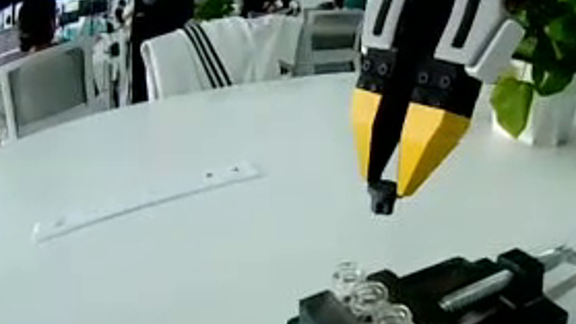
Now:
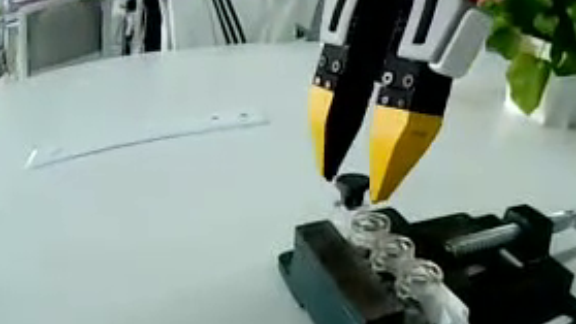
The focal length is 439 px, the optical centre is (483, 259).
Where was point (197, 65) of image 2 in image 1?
[188, 112]
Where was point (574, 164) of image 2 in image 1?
[565, 184]
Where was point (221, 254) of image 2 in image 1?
[231, 323]
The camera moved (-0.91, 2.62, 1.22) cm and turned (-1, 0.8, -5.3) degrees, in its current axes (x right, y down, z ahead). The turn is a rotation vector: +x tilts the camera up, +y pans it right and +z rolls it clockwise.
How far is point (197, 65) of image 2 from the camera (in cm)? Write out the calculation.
Same point in image 1: (188, 112)
Lens distortion: too large to triangulate
Estimated depth ≈ 66.6 cm
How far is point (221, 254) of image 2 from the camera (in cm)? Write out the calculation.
Same point in image 1: (231, 323)
Lens distortion: too large to triangulate
Estimated depth ≈ 25.1 cm
